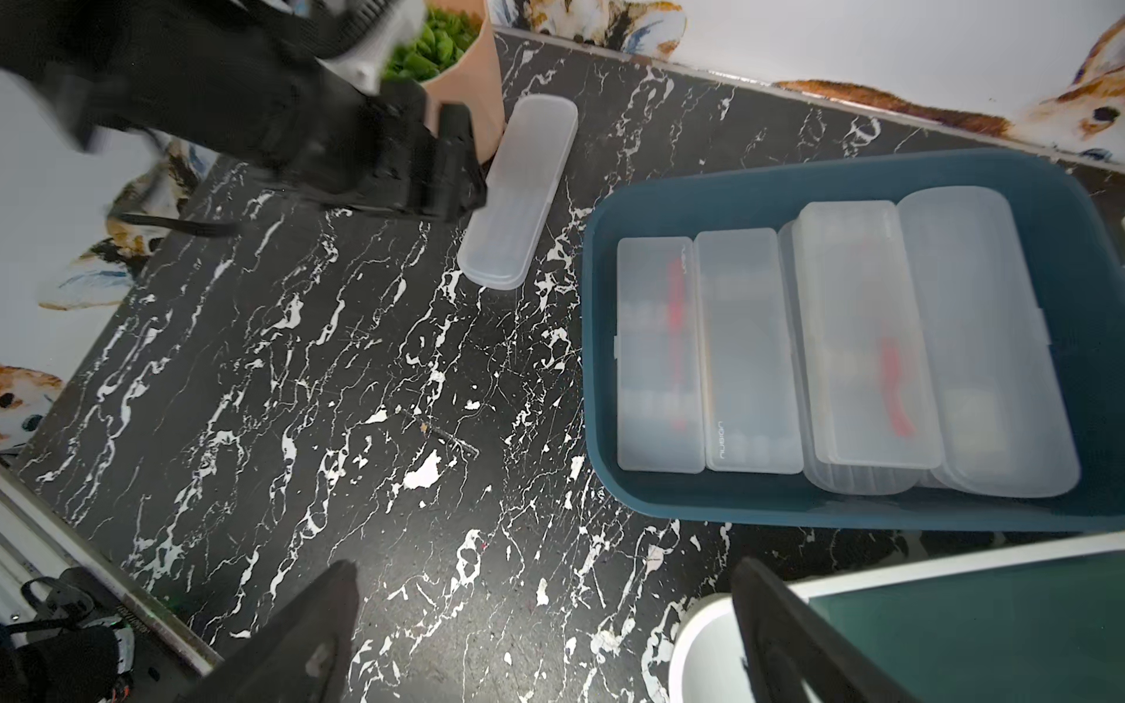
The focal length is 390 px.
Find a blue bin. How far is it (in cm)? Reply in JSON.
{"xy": [763, 196], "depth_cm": 33.1}
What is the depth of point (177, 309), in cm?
46.2
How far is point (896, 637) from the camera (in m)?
0.236
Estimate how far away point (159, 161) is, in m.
0.506
